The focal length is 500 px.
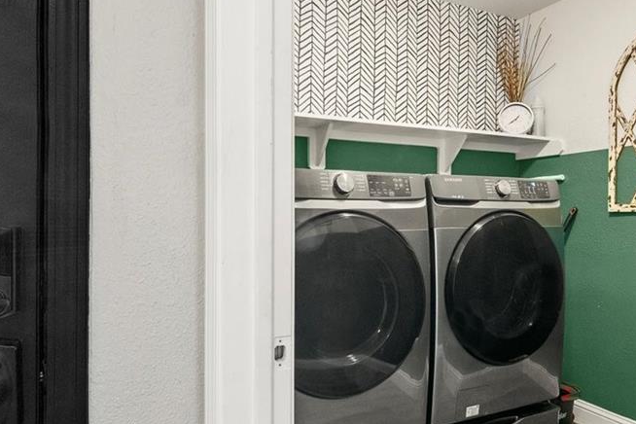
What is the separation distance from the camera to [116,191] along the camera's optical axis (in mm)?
717

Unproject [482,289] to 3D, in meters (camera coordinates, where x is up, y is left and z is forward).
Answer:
(-0.30, -0.64, 1.87)

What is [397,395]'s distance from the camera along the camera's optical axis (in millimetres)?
1718

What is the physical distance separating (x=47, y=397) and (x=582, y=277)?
2.77 m

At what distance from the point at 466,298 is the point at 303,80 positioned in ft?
4.95

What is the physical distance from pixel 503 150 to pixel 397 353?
192 cm

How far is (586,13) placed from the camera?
2.77 metres

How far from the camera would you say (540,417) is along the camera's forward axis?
1986 millimetres

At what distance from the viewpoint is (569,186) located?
2821mm

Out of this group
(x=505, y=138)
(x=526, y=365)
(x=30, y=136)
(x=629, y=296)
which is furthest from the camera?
(x=505, y=138)

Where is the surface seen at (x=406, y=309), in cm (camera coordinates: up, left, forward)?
(-35, -32, 173)

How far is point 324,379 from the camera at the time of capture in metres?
1.61

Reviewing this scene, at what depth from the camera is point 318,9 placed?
2758mm

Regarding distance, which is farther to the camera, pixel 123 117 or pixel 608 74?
pixel 608 74

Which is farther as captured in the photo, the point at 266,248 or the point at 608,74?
the point at 608,74

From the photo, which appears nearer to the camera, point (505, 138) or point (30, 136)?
point (30, 136)

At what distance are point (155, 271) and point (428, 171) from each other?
2422 millimetres

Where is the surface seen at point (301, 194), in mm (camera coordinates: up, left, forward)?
(57, 47, 1627)

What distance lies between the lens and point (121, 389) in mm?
712

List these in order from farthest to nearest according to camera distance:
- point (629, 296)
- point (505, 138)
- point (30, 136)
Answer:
point (505, 138) → point (629, 296) → point (30, 136)

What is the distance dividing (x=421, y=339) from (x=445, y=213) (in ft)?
1.55

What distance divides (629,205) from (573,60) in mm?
955

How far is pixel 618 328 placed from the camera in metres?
2.49
